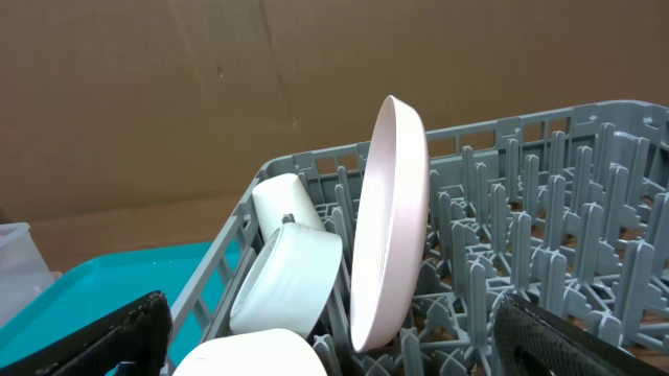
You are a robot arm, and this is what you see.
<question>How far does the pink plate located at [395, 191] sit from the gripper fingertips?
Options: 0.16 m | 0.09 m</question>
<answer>0.09 m</answer>
